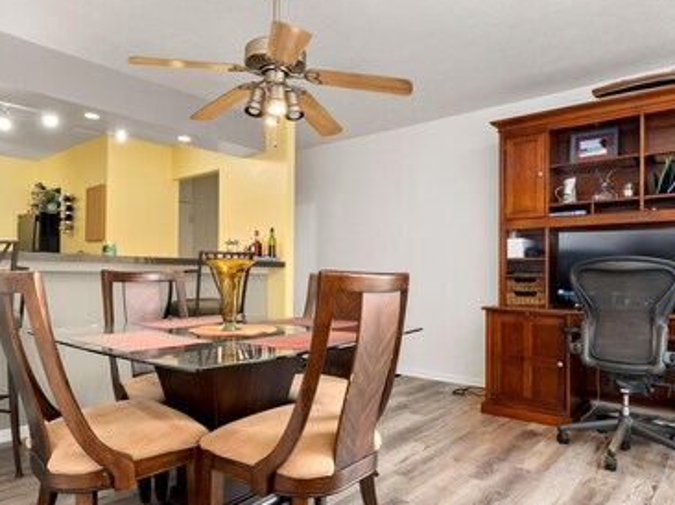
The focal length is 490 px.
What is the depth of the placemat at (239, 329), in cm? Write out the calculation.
Opposite edges: (189, 330), (279, 330)
Physical span ≈ 37.5 cm
Span in pixels = 279 - 189 = 90 px
Depth = focal length · physical span / span in pixels = 490 · 37.5 / 90 = 204.2 cm
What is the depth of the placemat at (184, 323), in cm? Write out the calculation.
Opposite edges: (137, 325), (220, 319)
Physical span ≈ 38.4 cm
Span in pixels = √((220 - 137)² + (325 - 319)²) = 83 px
Depth = focal length · physical span / span in pixels = 490 · 38.4 / 83 = 226.7 cm
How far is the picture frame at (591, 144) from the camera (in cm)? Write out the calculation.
Opposite edges: (569, 147), (618, 141)
Physical span ≈ 34.8 cm
Span in pixels = √((618 - 569)² + (147 - 141)²) = 49 px
Depth = focal length · physical span / span in pixels = 490 · 34.8 / 49 = 348.0 cm
